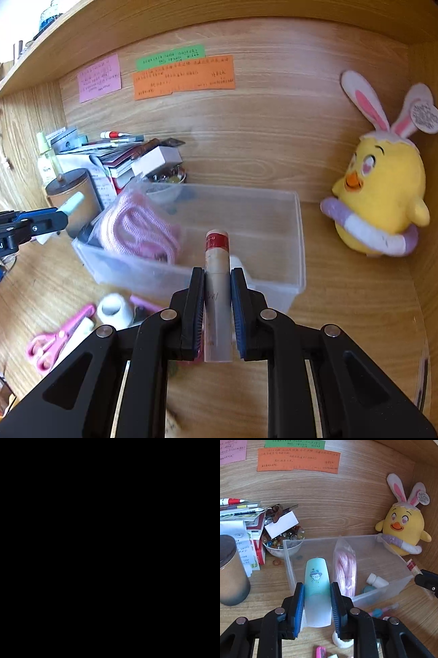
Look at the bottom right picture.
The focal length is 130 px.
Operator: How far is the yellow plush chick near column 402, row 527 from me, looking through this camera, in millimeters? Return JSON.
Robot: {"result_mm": 355}
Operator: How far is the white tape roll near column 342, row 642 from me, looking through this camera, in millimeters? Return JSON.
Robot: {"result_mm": 160}
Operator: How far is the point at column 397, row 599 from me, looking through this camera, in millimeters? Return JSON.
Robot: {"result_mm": 270}
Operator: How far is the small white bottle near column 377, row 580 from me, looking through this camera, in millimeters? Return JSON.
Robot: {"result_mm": 274}
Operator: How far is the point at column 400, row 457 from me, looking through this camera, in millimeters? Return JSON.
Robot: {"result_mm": 323}
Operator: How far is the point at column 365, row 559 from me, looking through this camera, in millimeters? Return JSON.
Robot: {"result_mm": 374}
